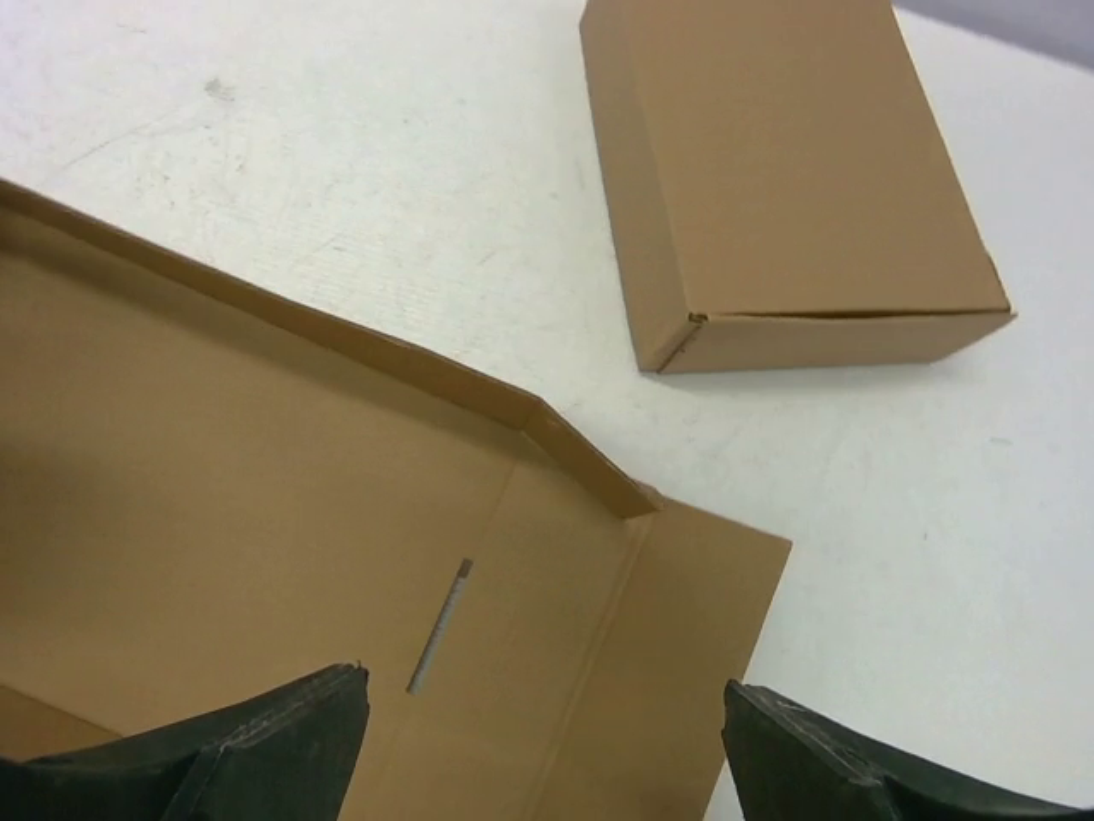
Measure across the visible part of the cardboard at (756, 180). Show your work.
Actual size ≈ 17.9 cm
Opposite edges: (609, 201), (946, 154)
Size in the image = √((946 - 609)² + (201 - 154)²) = 340 px
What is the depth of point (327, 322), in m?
0.30
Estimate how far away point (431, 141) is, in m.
0.39
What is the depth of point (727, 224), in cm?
31.4
